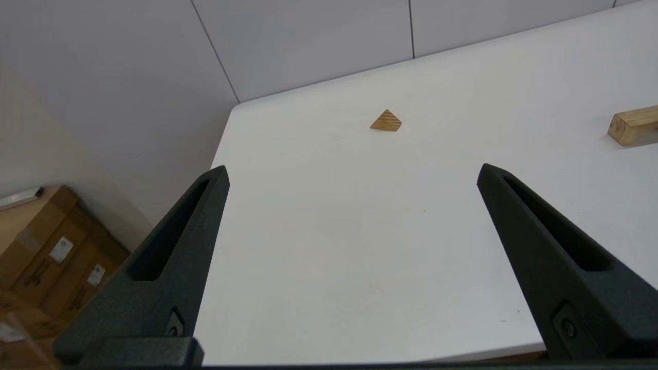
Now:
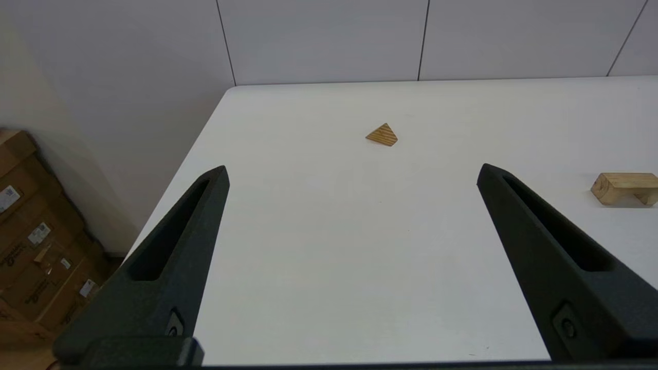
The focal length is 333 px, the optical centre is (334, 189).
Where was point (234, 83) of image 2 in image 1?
[237, 100]
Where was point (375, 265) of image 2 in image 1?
[397, 251]
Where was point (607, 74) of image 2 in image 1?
[614, 5]
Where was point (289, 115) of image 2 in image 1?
[293, 121]
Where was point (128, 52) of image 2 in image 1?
[135, 94]
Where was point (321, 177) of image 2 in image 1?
[332, 175]
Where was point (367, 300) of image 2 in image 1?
[394, 286]
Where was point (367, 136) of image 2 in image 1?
[371, 126]
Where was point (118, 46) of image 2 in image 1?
[125, 91]
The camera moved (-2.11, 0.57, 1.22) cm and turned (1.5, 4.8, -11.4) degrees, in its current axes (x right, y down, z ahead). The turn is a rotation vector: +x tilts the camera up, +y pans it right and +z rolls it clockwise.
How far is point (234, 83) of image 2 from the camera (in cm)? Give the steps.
Same point in image 1: (237, 100)
Lens distortion: small
With the camera's turn undone = (237, 100) rotated by (-1.5, -4.8, 11.4) degrees = (226, 87)
Parallax in x = 226 − 234 = -8 px, too small to triangulate
Estimated depth ≈ 73.4 cm
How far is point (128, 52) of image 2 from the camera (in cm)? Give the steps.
Same point in image 1: (135, 94)
Lens distortion: small
With the camera's turn undone = (135, 94) rotated by (-1.5, -4.8, 11.4) degrees = (121, 57)
Parallax in x = 121 − 128 = -7 px, too small to triangulate
Estimated depth ≈ 69.0 cm
